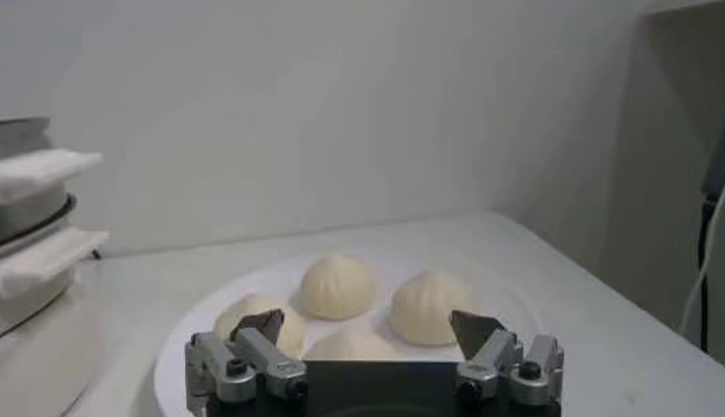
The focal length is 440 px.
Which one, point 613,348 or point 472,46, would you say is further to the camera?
point 472,46

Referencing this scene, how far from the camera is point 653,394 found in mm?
313

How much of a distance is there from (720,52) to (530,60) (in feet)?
0.98

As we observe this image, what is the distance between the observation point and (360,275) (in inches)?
17.13

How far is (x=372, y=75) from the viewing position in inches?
24.80

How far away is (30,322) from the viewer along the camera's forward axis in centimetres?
29.9

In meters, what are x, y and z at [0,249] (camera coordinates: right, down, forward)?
(-0.228, 0.026, 0.268)

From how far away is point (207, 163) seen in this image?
2.087 feet

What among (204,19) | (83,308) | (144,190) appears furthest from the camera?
(144,190)

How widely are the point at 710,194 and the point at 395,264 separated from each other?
359mm

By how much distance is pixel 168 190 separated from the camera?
640mm

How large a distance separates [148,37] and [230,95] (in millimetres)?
129

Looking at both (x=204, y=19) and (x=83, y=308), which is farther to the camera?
(x=204, y=19)

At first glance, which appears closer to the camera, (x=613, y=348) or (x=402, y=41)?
(x=613, y=348)

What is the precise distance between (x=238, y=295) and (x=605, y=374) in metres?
0.34

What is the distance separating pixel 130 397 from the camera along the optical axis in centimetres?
35.3

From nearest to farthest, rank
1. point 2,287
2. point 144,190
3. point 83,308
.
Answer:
point 2,287
point 83,308
point 144,190

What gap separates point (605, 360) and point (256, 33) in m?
0.55

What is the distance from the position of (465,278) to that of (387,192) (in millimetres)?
250

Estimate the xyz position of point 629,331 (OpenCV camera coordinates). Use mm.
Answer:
(230, 106, 386)

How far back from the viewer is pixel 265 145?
0.64 metres

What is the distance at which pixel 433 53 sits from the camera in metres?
0.63

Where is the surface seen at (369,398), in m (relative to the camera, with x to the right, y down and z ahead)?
(0.002, 0.061, 0.141)
